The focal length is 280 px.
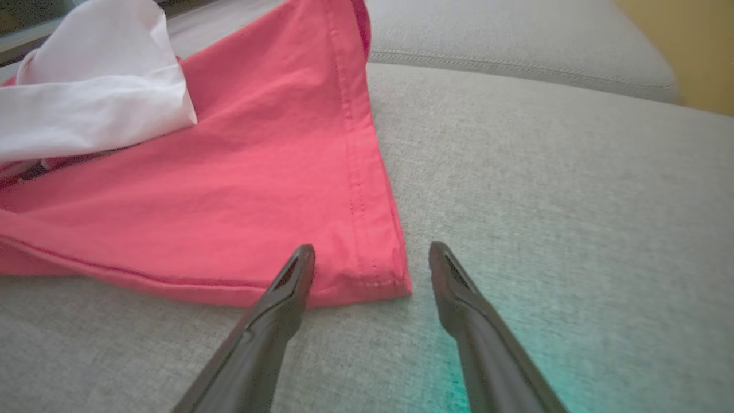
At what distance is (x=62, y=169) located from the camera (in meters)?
0.142

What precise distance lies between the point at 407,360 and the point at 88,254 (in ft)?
0.439

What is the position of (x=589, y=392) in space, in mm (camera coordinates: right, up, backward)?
(70, -51, -85)

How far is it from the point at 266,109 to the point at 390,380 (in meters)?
0.147

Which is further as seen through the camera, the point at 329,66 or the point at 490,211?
the point at 329,66

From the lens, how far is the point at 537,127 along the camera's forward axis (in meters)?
0.181

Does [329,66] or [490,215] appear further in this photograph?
[329,66]

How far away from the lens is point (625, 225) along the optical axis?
0.126 metres

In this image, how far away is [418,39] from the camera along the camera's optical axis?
16.00 inches

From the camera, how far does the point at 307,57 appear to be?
16.2 cm

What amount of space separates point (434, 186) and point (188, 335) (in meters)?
0.121

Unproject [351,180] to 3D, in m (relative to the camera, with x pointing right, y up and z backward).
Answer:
(-0.007, 0.023, -0.134)

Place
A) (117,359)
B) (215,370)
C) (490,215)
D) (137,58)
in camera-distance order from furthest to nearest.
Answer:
(137,58), (490,215), (117,359), (215,370)

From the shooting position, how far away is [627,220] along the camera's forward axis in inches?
5.03

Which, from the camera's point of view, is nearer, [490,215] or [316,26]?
[490,215]

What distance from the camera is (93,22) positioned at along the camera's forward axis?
146 millimetres

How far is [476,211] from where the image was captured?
130 millimetres

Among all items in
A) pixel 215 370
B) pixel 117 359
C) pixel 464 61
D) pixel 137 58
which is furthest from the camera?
pixel 464 61

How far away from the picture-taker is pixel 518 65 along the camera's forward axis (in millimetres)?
370

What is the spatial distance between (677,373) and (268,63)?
235mm

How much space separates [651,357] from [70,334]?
0.208 m

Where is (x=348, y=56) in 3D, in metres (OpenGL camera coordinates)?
(-0.011, 0.099, -0.160)

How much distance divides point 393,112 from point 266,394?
6.90 inches
